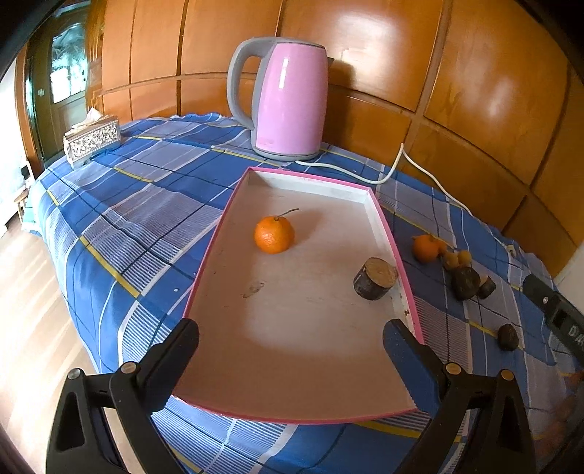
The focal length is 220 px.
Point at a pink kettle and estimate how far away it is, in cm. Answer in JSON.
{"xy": [288, 101], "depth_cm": 31.9}
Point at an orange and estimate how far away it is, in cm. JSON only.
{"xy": [274, 231], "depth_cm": 21.2}
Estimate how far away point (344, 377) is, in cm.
15.3
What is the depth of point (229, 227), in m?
0.240
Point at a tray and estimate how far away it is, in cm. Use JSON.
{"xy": [291, 346], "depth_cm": 16.6}
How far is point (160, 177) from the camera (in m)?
0.323
